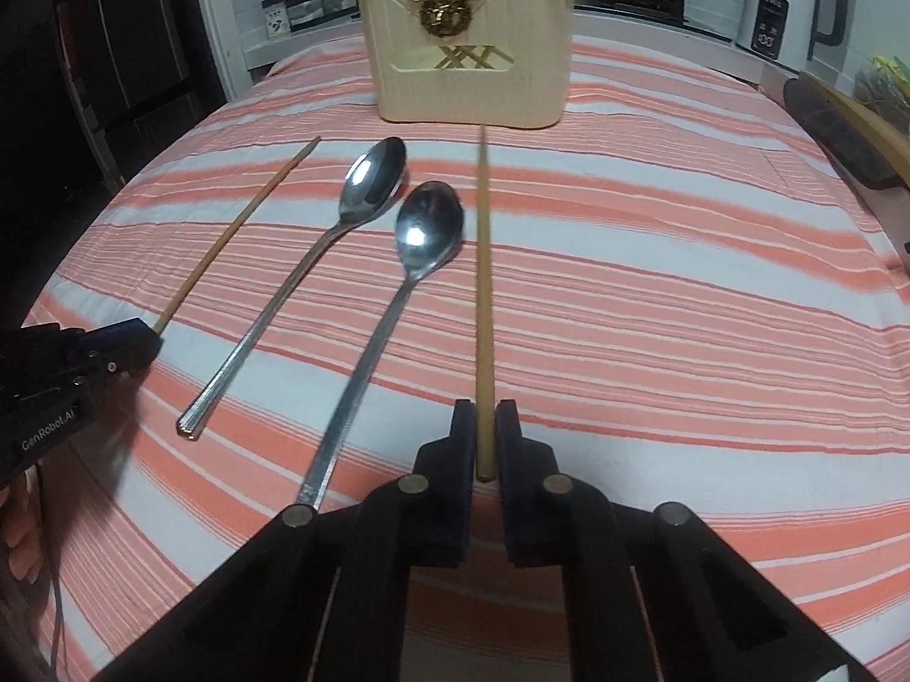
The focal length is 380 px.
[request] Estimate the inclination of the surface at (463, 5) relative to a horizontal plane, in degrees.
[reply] 90
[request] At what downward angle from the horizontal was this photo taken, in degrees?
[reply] 57
